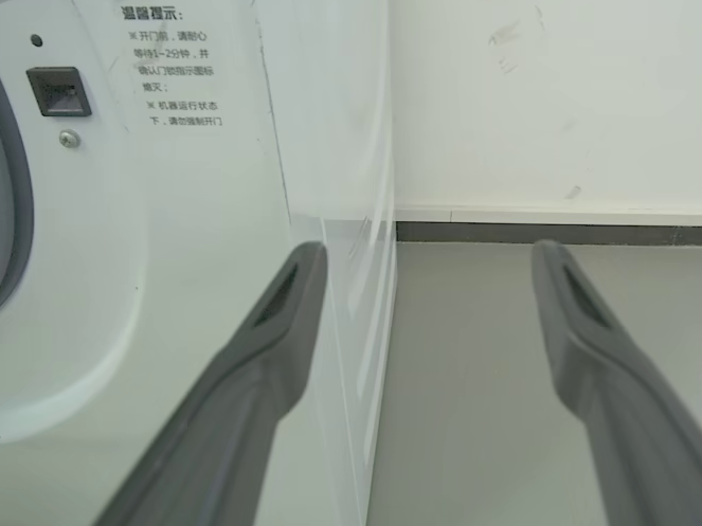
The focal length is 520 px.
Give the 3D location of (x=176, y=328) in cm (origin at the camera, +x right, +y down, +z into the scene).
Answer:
(-9.1, 3.4, 29.4)

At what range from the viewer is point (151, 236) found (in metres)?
0.258

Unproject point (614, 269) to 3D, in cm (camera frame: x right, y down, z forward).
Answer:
(44.1, 1.2, 83.4)

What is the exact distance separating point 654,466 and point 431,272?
32.33 inches

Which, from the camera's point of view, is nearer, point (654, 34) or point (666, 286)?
point (654, 34)

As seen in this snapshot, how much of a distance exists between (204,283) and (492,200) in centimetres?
69.2

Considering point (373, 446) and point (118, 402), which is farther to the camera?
point (373, 446)

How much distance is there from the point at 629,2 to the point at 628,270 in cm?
42.1

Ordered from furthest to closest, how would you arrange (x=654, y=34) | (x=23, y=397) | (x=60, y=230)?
(x=654, y=34) → (x=23, y=397) → (x=60, y=230)

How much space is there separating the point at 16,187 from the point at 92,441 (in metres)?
0.181

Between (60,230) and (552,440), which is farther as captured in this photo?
(552,440)

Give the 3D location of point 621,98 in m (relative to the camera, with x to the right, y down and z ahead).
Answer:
(0.408, -0.249, 0.735)

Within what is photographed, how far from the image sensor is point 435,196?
2.931ft

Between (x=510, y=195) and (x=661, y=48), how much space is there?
0.317m

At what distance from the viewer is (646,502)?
62 millimetres

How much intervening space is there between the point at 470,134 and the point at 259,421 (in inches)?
31.36

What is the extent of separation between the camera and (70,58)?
0.756 ft

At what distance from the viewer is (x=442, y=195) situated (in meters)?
0.891

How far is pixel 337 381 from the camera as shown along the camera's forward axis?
364 millimetres

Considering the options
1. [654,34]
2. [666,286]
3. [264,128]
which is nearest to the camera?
[264,128]

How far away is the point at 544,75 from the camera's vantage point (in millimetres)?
740

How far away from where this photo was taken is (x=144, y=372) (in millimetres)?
319

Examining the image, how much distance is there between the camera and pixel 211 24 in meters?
0.194
